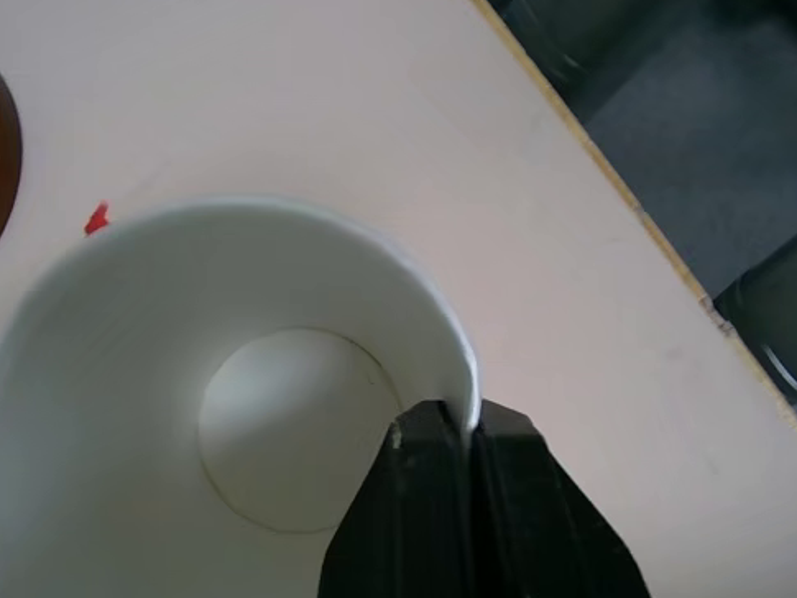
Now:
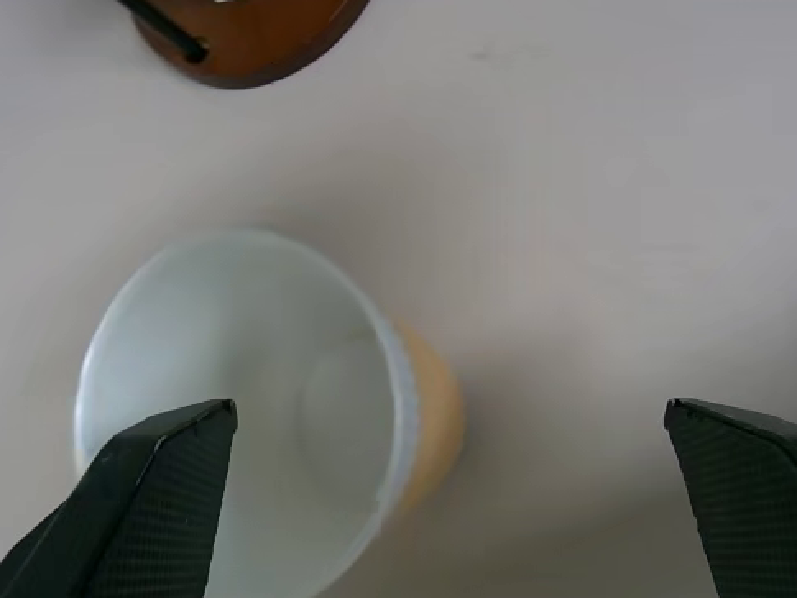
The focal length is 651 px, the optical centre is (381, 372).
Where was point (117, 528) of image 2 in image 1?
on the gripper
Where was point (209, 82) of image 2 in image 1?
out of view
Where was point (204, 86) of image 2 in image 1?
out of view
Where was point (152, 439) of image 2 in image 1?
on the gripper
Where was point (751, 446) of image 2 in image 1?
on the gripper
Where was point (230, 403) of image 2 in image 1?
on the gripper
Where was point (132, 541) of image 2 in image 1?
on the gripper
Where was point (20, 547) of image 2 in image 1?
on the gripper
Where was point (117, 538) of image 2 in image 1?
on the gripper
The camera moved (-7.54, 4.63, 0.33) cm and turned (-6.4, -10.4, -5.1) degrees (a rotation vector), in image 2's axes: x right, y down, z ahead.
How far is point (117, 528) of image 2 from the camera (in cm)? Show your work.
Same point in image 1: it moves with the camera, so can't triangulate
Depth by eye ≈ 6.4 cm
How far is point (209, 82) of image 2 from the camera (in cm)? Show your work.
Same point in image 1: out of view, so can't triangulate
Depth by eye ≈ 23.1 cm
